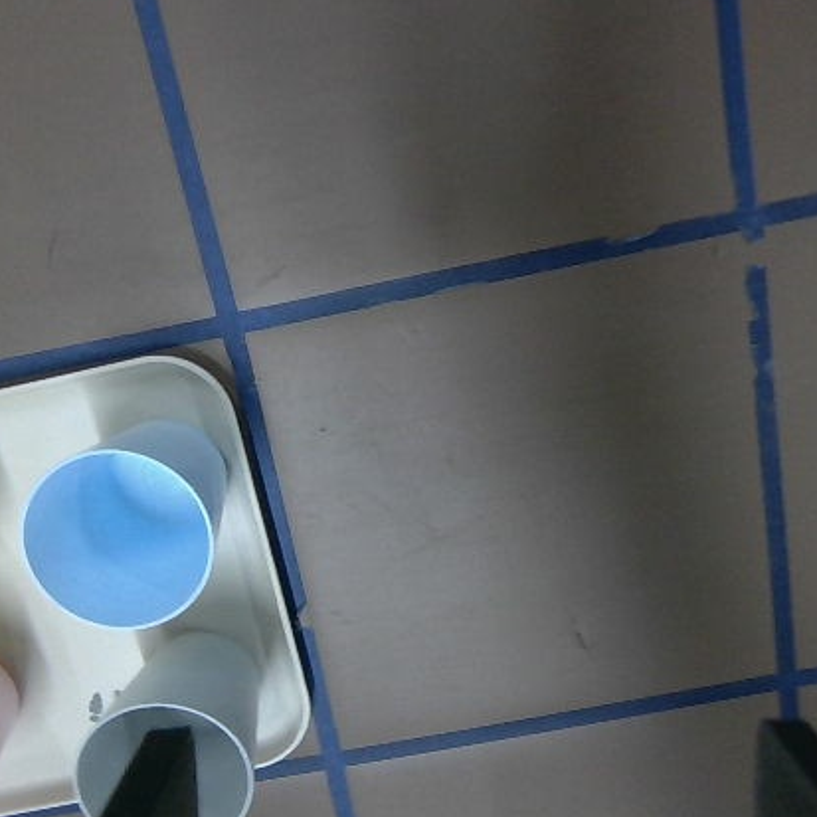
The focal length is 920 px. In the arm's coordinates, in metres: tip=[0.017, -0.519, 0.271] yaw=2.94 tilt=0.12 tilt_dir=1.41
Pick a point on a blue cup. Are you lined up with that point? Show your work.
Blue cup: pixel (123, 519)
Spot straight below the gripper: (425, 400)
Error right in the image ≈ -0.142 m
Error up in the image ≈ -0.049 m
Image right, in the arm's axes = (cos(yaw), sin(yaw)) = (cos(2.94), sin(2.94)) = (-0.980, 0.200)
Image up, in the arm's axes = (-sin(yaw), cos(yaw)) = (-0.200, -0.980)
Move = error right × image right + error up × image up = -0.142 × (-0.980, 0.200) + (-0.049) × (-0.200, -0.980) = (0.149, 0.020) m
Target = tip + move = (0.017, -0.519) + (0.149, 0.020) = (0.166, -0.499) m
Distance to move = √(0.149² + 0.020²) = 0.150 m
Lined up (within 0.02 m)? 0.150 ≥ 0.02, so no
